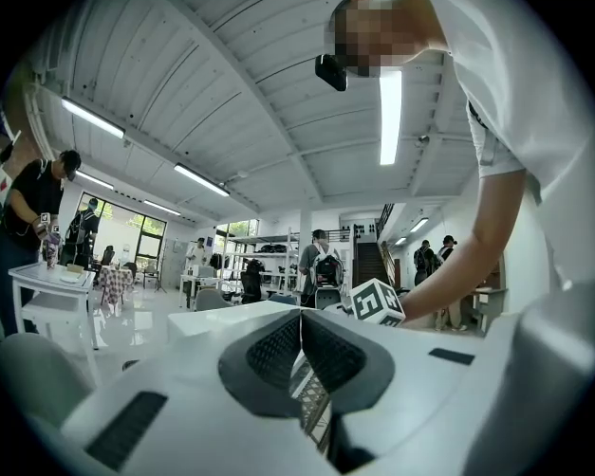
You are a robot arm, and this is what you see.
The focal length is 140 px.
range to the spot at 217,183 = 2.89 m
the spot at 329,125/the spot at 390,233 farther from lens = the spot at 390,233
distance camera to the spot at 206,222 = 4.92 m
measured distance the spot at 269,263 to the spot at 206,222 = 3.07 m
